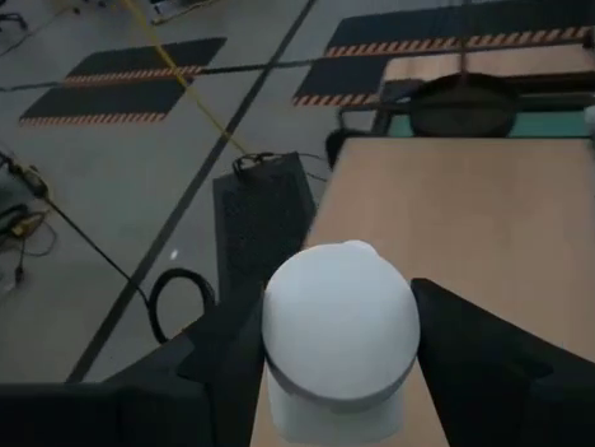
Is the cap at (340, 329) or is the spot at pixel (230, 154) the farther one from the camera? That would be the spot at pixel (230, 154).
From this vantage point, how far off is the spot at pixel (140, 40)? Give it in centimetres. It's 368.7 cm away.
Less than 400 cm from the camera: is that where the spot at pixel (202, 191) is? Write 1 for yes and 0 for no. 1
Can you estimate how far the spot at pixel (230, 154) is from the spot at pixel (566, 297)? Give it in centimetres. 206.9 cm or so.
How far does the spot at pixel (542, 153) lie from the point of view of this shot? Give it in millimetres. Maybe 316 mm.
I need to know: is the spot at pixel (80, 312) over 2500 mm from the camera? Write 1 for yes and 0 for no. 0
